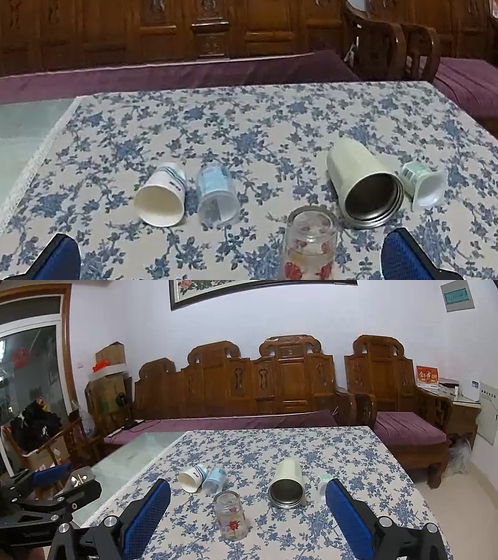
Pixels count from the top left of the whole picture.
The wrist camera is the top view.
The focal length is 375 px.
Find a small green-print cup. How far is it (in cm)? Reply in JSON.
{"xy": [423, 182], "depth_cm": 50.1}
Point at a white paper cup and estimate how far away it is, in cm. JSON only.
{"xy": [163, 193], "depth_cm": 49.7}
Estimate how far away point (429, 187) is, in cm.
50.7
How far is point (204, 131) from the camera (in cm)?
76.0
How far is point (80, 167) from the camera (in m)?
0.650
